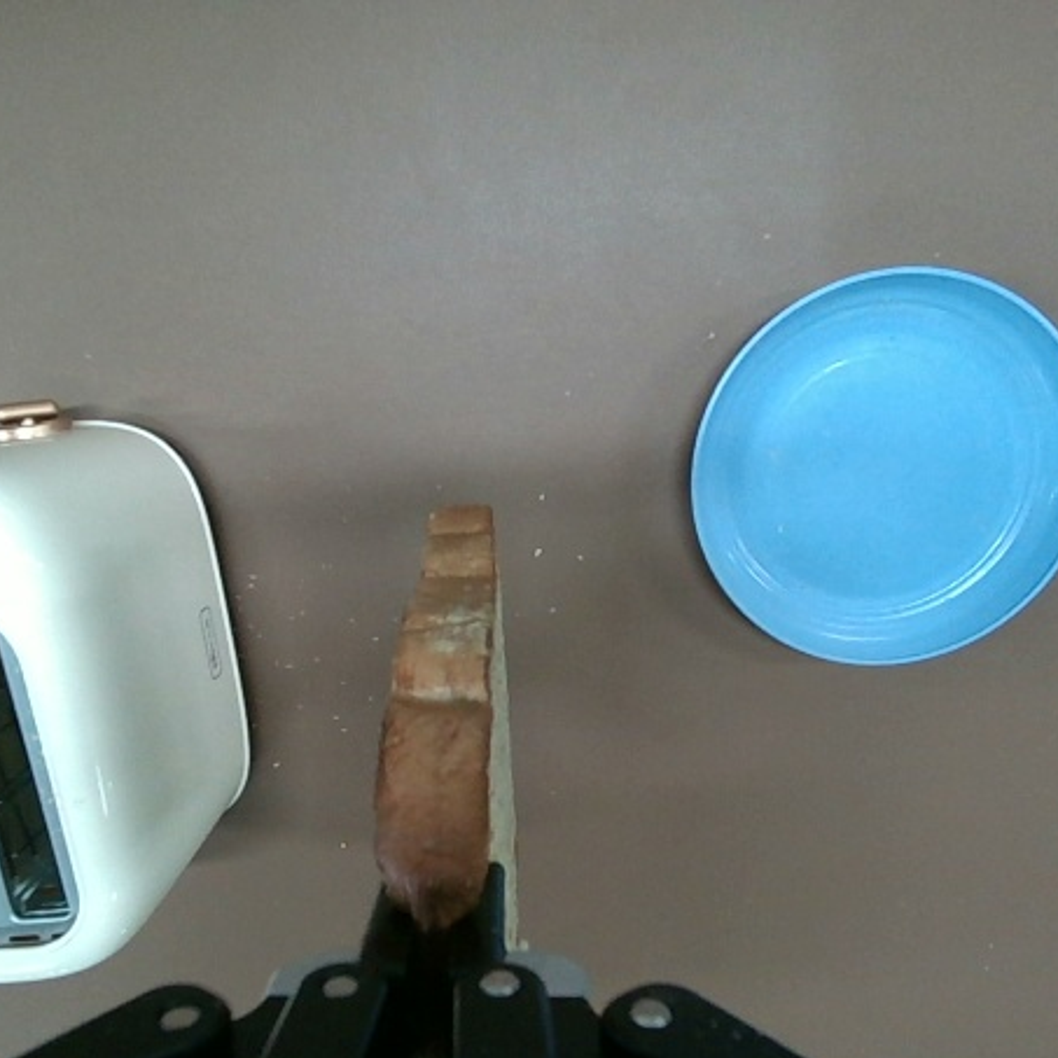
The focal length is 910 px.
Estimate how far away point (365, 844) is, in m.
0.542
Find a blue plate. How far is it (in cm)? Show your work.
Pixel: (898, 449)
Opposite edges: (747, 614), (1042, 318)
Size in the image = √((1042 - 747)² + (614 - 318)²) = 418 px
True size ≈ 19.8 cm
Distance = focal length · true size / size in the image = 910 · 19.8 / 418 = 43.1 cm
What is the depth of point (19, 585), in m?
0.338
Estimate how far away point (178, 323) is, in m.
0.468
